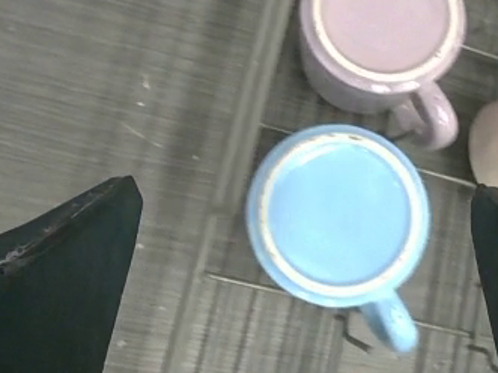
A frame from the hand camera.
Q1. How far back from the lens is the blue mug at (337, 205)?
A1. 332 mm

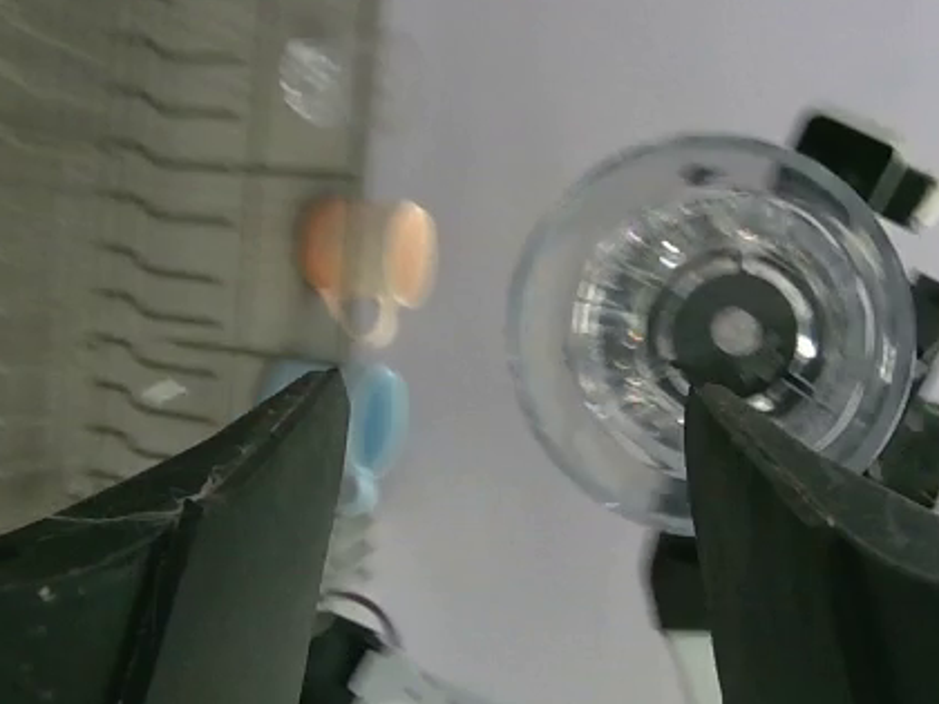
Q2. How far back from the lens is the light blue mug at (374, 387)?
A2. 756 mm

